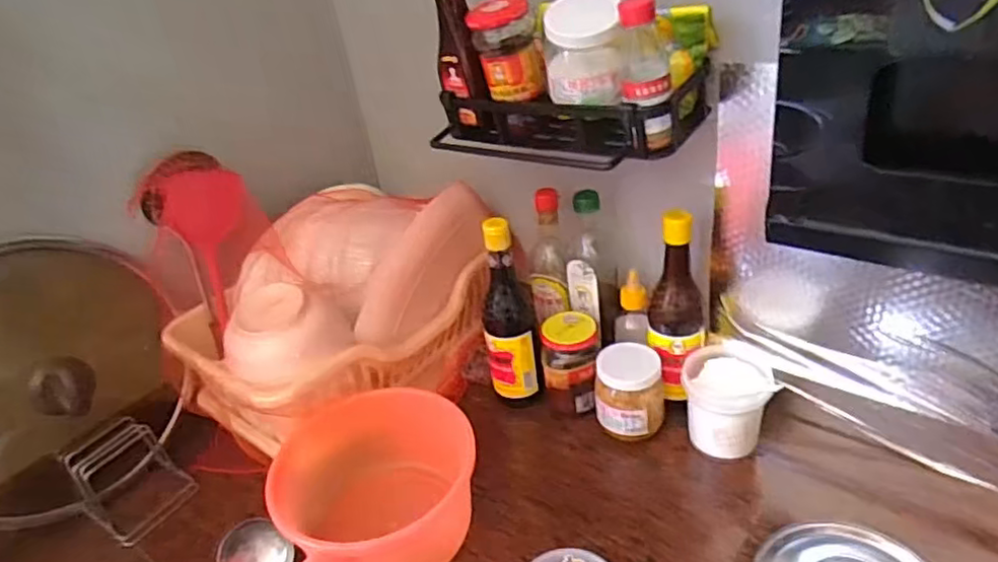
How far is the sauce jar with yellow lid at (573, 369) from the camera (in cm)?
82.5
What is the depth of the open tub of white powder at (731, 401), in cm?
76.6
